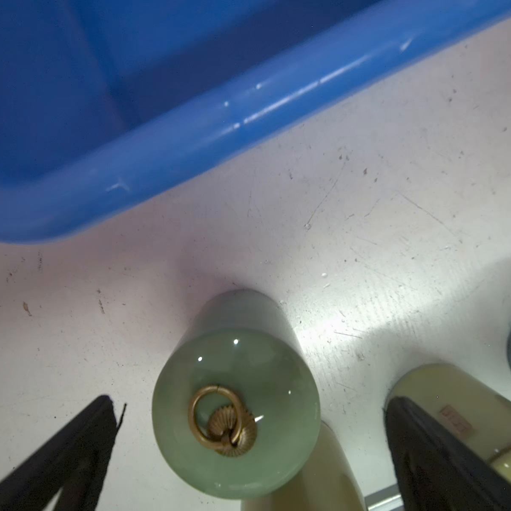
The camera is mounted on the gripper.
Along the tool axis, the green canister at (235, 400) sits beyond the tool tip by 1.8 centimeters.
